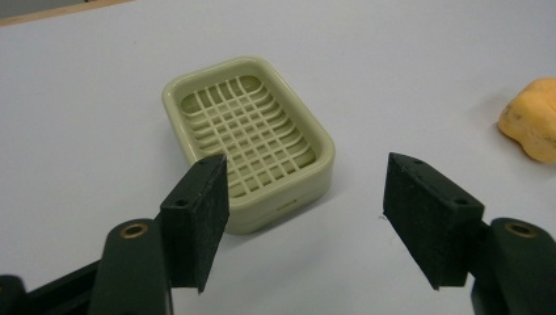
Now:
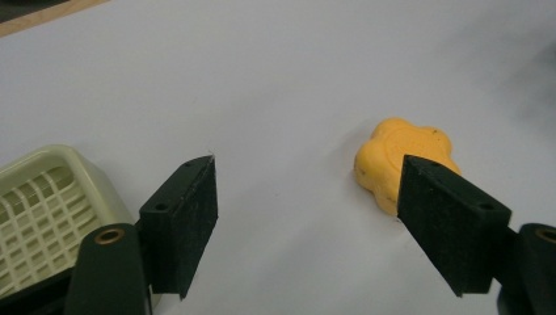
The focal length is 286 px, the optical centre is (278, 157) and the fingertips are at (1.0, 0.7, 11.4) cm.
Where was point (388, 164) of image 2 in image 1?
[550, 108]
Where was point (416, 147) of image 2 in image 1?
out of view
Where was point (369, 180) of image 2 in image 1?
[523, 124]
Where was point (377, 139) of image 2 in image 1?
[535, 90]
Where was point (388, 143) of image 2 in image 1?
[550, 92]
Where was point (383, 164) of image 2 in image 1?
[544, 108]
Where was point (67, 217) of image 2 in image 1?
[257, 112]
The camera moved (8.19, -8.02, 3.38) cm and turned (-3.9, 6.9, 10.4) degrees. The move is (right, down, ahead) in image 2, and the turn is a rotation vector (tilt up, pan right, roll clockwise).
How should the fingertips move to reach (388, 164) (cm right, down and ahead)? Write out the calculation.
In image 1: (550, 108)
Lens distortion: small
With the camera's turn undone = (550, 108) rotated by (3.9, -6.9, -10.4) degrees = (482, 52)
Parallax in y = 52 - 164 = -112 px
Pixels from centre = 52 - 157 = -105 px
Depth = (focal length * move down - pixels from centre * move ahead) / parallax = (286 * (-8.02) - (-105) * 3.38) / (-112) = (-2293.72 - (-354.9)) / (-112) = -1938.82 / (-112) = 17.3 cm
Right of the camera = (x - centre x) * depth / focal length = (388 - 278) * 17.3 / 286 = 6.7 cm
Down from the camera = (y - centre y) * depth / focal length = (164 - 157) * 17.3 / 286 = 0.4 cm
From the fingertips = (right, down, depth) - fingertips = (6.7, 0.4, 17.3) - (1.0, 0.7, 11.4) = (5.7, -0.3, 5.9) cm
If I closed now, would that point be between the fingertips? no
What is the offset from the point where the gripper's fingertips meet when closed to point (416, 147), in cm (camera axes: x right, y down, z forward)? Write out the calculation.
In image 1: out of view, so can't triangulate
Depth by eye: about 17.6 cm
Right of the camera = (x - centre x) * depth / focal length = (416 - 278) * 17.6 / 286 = 8.5 cm
Down from the camera = (y - centre y) * depth / focal length = (147 - 157) * 17.6 / 286 = -0.6 cm
From the fingertips = (right, down, depth) - fingertips = (8.5, -0.6, 17.6) - (1.0, 0.7, 11.4) = (7.5, -1.3, 6.2) cm
If I closed now, would that point be between the fingertips? no
